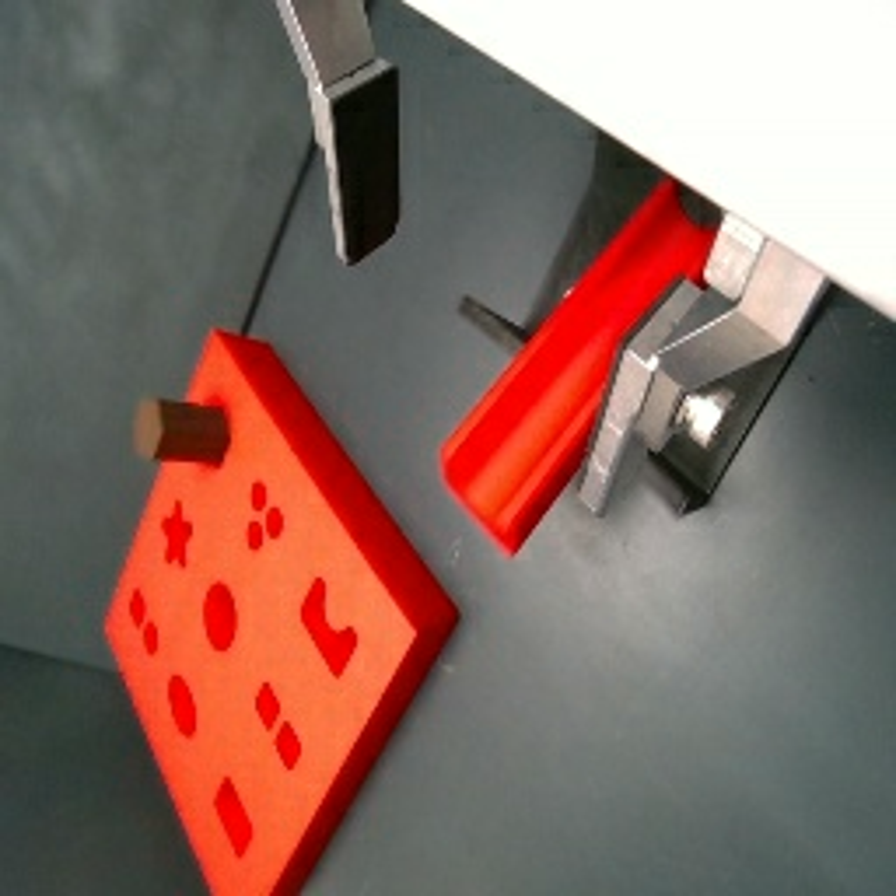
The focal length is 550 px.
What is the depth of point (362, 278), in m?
0.386
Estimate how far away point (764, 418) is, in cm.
25.5
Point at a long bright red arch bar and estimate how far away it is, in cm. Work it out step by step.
Pixel: (519, 449)
Edge pixels: (471, 509), (687, 221)
Span in the image = √((687 − 471)² + (509 − 221)²) = 360 px
True span ≈ 14.9 cm
Distance = focal length × true span / span in the image = 550 × 14.9 / 360 = 22.8 cm
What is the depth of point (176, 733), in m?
0.406
